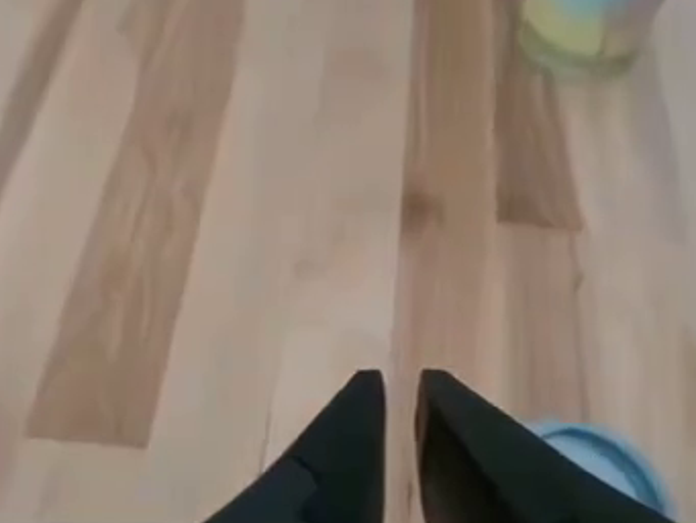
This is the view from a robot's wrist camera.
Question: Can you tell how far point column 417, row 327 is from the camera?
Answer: 26.9 cm

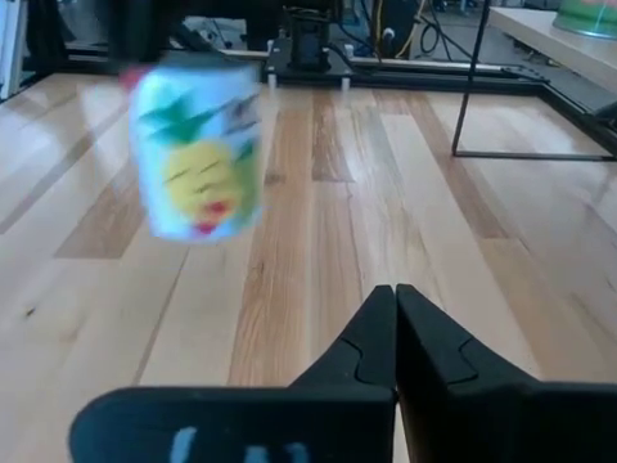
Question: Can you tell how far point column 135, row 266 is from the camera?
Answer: 29.4 cm

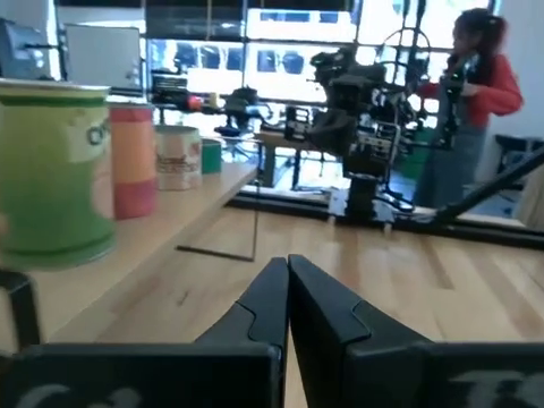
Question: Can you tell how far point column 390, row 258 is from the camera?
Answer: 61.6 cm

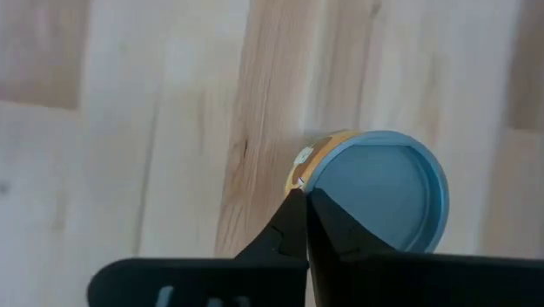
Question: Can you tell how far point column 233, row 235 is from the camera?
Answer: 16.8 cm

